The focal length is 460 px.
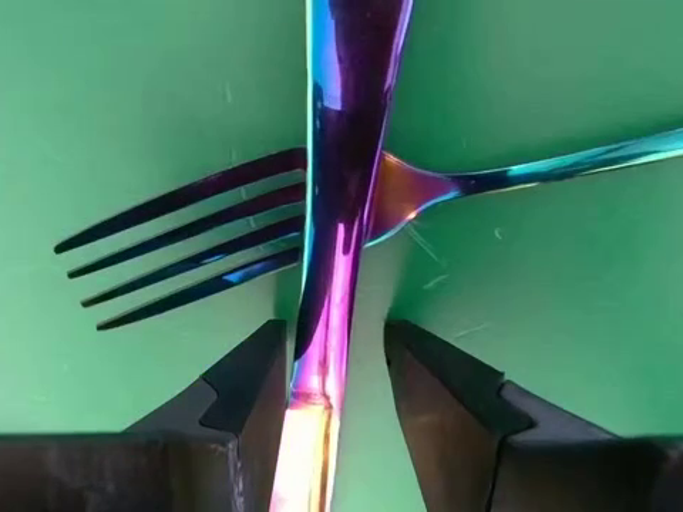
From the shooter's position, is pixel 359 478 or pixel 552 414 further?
pixel 359 478

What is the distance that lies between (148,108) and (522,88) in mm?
62

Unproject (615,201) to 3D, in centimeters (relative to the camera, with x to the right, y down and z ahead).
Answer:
(4.6, -0.9, 8.2)

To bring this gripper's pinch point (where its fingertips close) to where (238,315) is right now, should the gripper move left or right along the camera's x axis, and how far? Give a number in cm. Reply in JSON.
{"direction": "left", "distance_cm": 2.3}

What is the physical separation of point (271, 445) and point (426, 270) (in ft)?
0.140

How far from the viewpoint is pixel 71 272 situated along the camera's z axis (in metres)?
0.096

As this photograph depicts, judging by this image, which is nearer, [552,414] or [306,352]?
[552,414]

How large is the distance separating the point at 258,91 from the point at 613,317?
0.267ft

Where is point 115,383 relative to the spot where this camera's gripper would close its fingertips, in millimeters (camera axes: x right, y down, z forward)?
(-58, 12, 0)

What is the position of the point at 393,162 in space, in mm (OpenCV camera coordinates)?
(8, -16, 78)

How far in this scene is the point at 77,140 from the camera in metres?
0.082

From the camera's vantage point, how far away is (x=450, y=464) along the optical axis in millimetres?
79

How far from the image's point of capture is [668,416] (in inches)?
4.21

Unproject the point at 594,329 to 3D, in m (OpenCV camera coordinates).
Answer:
(0.051, 0.015, 0.098)

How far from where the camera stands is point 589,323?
9.7 centimetres

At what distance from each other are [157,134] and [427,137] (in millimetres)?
47

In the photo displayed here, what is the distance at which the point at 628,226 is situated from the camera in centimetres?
8.5

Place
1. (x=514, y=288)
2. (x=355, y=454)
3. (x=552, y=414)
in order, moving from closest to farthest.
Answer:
(x=552, y=414), (x=514, y=288), (x=355, y=454)

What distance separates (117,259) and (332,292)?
0.045 m

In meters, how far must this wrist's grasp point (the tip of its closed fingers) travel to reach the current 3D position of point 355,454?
0.033

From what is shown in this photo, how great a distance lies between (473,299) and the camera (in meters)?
0.092

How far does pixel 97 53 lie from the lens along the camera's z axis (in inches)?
2.95

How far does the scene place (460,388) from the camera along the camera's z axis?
2.91 inches

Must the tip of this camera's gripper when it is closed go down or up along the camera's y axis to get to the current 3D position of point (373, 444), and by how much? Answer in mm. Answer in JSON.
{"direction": "down", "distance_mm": 28}

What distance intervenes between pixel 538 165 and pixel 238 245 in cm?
5.4

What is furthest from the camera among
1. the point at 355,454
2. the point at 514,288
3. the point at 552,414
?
the point at 355,454

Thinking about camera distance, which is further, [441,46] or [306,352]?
[306,352]
